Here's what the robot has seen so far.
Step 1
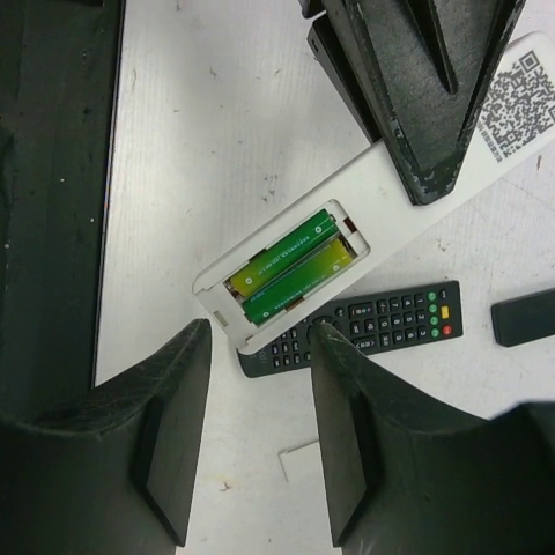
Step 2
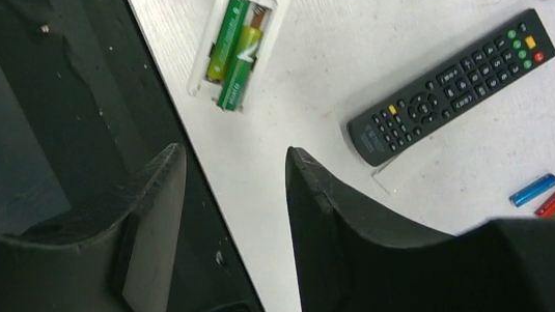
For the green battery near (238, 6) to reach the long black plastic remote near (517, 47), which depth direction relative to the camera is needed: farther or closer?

farther

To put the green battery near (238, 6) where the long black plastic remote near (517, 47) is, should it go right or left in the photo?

right

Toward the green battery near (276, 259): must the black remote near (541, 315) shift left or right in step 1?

left

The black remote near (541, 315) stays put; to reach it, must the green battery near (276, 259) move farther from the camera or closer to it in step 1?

farther

